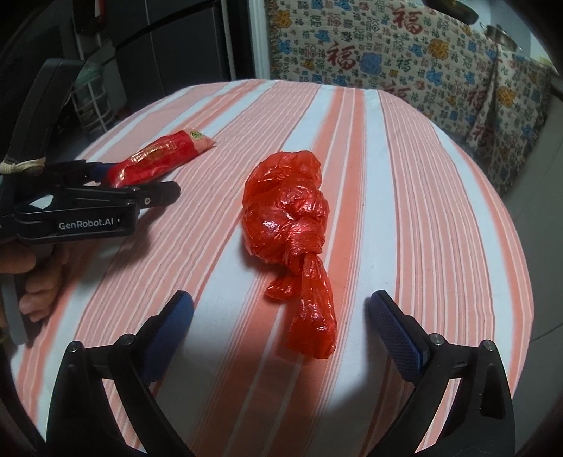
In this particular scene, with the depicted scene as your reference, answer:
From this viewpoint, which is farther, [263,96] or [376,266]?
[263,96]

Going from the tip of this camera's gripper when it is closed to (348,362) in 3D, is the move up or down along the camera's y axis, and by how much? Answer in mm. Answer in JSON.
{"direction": "down", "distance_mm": 29}

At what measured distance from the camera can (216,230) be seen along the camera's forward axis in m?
0.144

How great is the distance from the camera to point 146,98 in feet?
2.915

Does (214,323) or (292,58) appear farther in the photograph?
(292,58)

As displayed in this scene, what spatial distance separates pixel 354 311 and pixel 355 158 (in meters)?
0.142

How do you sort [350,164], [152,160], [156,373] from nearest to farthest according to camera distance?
[156,373], [152,160], [350,164]

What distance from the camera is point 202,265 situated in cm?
12.9

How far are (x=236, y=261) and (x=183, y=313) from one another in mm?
47

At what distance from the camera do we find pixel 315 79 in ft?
2.320

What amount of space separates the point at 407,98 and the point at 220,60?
78.0 centimetres

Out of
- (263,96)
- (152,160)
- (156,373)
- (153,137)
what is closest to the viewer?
(156,373)

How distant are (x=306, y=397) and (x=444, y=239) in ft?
0.460

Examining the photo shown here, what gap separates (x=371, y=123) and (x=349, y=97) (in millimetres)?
96

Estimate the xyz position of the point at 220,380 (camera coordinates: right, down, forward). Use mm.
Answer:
(-30, 75, 88)

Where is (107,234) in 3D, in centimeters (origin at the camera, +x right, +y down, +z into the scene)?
(-9.7, 0.1, 9.3)

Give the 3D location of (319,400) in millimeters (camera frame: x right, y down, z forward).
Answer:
(19, 81, 80)

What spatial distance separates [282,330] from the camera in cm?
10.4

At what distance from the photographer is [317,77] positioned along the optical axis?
69.4cm

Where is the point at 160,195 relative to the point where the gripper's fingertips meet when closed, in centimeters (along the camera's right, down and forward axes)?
(-8.8, -6.4, 1.0)

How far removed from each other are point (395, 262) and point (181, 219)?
152mm

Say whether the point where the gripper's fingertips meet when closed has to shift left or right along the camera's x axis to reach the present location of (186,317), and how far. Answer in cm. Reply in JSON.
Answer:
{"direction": "left", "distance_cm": 4.9}

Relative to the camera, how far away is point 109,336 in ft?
0.318

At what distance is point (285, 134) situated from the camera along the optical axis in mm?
215

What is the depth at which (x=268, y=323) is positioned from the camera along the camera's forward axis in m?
0.106

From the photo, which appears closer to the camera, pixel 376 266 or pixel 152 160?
pixel 376 266

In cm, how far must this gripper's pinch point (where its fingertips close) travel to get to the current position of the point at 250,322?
3.0
